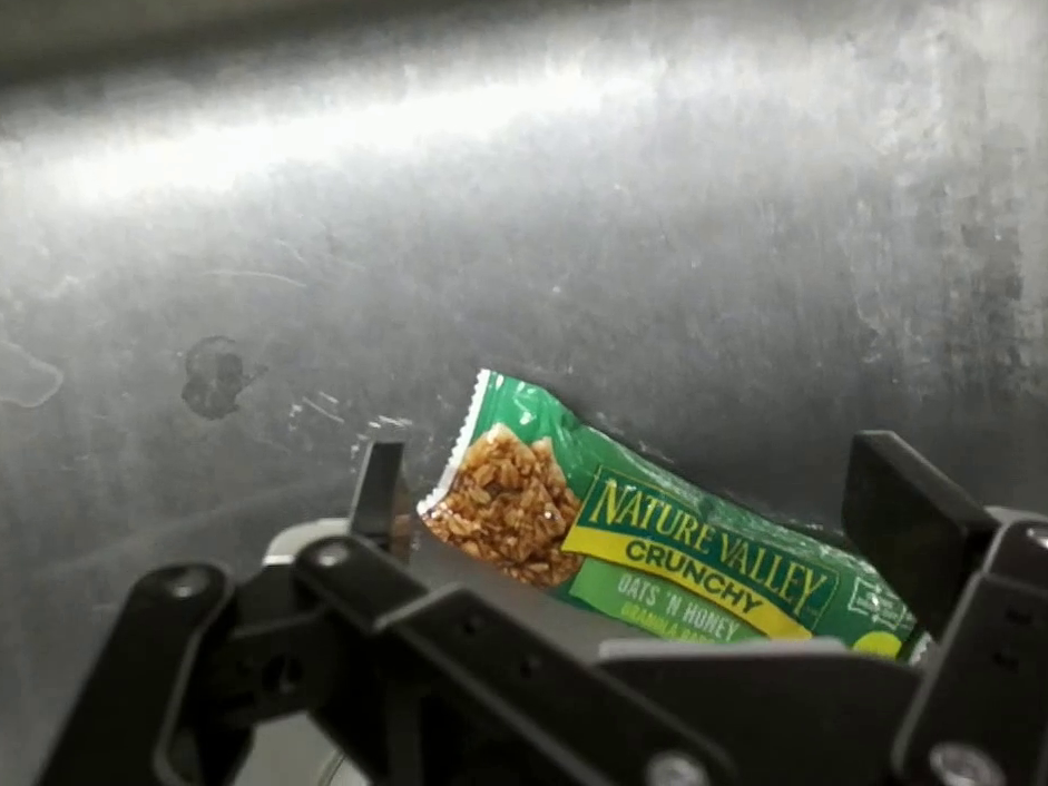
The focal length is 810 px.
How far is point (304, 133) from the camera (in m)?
0.22
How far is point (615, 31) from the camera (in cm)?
20.9
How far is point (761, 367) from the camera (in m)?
0.22
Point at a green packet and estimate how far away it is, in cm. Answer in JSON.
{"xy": [548, 503], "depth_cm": 21.2}
